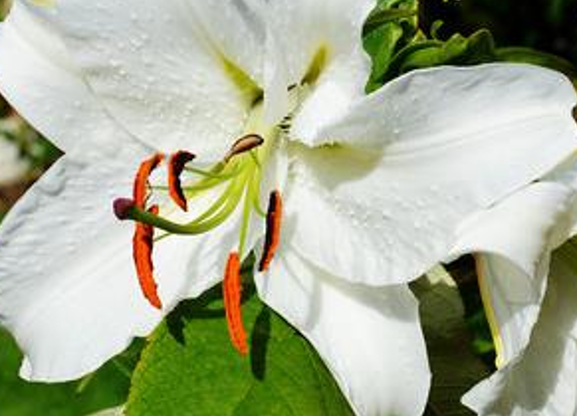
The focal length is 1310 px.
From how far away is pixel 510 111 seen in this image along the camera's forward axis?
262 mm

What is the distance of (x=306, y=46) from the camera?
29 cm

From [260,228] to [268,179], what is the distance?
0.5 inches

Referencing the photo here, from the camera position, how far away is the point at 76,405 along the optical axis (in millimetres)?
1376

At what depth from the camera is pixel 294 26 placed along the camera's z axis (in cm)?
28

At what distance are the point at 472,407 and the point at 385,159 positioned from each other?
0.06 m

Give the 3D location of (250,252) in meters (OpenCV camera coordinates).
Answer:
(-0.01, 0.01, 0.30)

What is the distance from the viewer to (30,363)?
294 millimetres

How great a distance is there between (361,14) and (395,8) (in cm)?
3

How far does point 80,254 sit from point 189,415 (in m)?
0.05

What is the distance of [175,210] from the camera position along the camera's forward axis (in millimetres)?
314

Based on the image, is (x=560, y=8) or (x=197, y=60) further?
(x=560, y=8)

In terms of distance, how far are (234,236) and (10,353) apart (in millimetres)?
1303

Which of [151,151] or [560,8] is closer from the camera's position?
[151,151]

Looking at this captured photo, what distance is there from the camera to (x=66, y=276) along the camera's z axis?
299 mm

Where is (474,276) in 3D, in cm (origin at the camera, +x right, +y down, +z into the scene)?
(4, 2, 31)

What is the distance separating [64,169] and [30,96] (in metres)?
0.02

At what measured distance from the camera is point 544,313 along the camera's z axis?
0.98 feet

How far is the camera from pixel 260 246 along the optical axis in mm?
293

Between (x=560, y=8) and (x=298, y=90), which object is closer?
(x=298, y=90)

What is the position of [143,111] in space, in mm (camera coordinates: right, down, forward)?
(-33, -22, 306)
